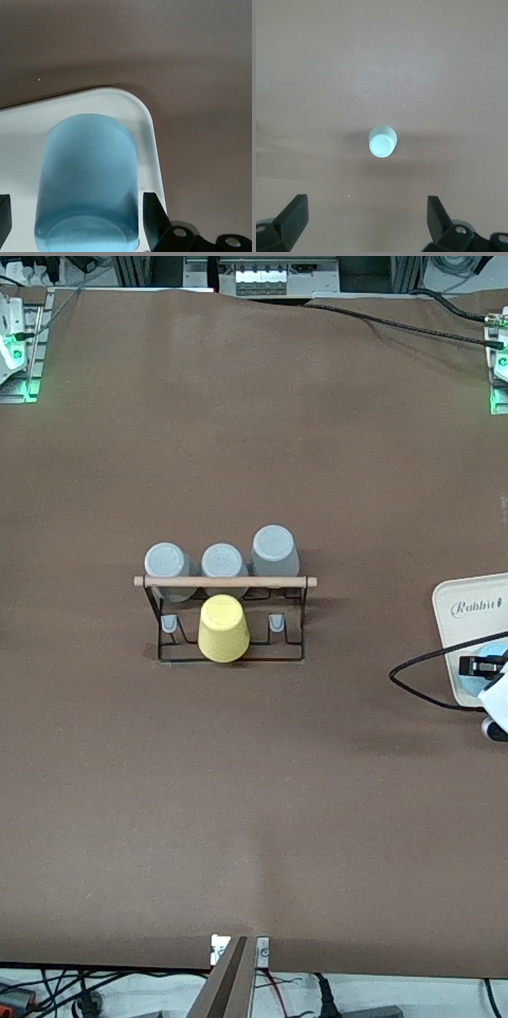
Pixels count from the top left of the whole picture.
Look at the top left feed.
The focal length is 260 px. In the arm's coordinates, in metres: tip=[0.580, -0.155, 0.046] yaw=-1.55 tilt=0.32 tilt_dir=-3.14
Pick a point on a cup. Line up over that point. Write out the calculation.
Cup: at (87, 181)
Where the gripper would land: (77, 201)
Gap right in the picture ≈ 0.008 m
Gap up in the picture ≈ 0.030 m
Picture right, in the arm's axes = (cos(yaw), sin(yaw)) = (cos(-1.55), sin(-1.55)) = (0.021, -1.000)
Picture up, in the arm's axes = (-sin(yaw), cos(yaw)) = (1.000, 0.021)
Move = gap right · picture right + gap up · picture up = 0.008 · (0.021, -1.000) + 0.030 · (1.000, 0.021) = (0.030, -0.007) m
Target = tip + move = (0.580, -0.155) + (0.030, -0.007) = (0.610, -0.162) m
Distance to move = √(0.030² + (-0.007)²) = 0.031 m
Lined up before the move (within 0.02 m)? 0.031 ≥ 0.02, so no
